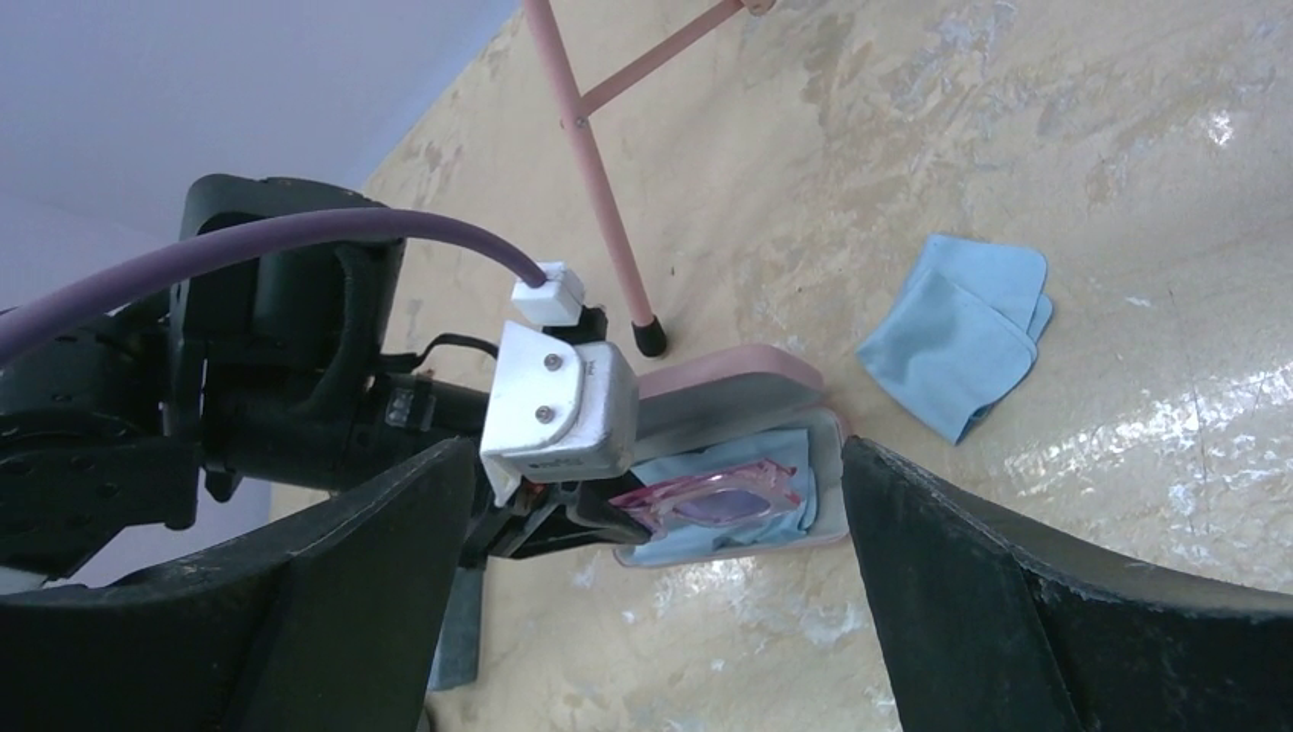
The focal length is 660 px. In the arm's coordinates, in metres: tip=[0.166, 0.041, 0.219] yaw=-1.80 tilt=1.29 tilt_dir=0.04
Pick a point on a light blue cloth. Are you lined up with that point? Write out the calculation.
Light blue cloth: pixel (949, 351)
Going straight down, the gripper lands at: (970, 560)
Error right in the picture ≈ 0.010 m, ignoring height (the point only appears left of the landing spot because of the viewpoint)
Error up in the picture ≈ 0.093 m
Picture right, in the arm's axes = (cos(yaw), sin(yaw)) = (cos(-1.80), sin(-1.80)) = (-0.227, -0.974)
Picture up, in the arm's axes = (-sin(yaw), cos(yaw)) = (0.974, -0.227)
Move = error right × picture right + error up × picture up = 0.010 × (-0.227, -0.974) + 0.093 × (0.974, -0.227) = (0.088, -0.031) m
Goal = tip + move = (0.166, 0.041) + (0.088, -0.031) = (0.254, 0.010) m
Length of the move = √(0.088² + (-0.031)²) = 0.093 m
Lined up (within 0.02 m)? 0.093 ≥ 0.02, so no
